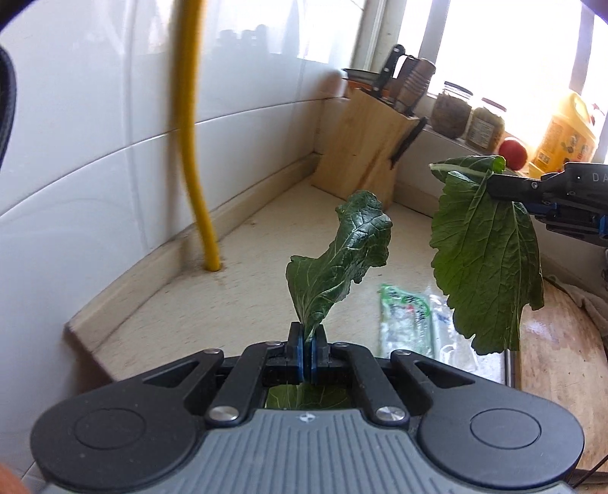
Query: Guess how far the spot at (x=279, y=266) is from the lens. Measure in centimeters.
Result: 36.7
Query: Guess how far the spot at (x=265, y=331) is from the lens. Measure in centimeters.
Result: 29.0
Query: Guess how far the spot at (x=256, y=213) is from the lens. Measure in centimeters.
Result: 45.0
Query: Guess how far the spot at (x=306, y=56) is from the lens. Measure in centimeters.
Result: 37.9
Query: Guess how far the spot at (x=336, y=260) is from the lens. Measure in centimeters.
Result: 13.4
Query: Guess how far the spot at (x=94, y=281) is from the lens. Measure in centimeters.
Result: 22.1
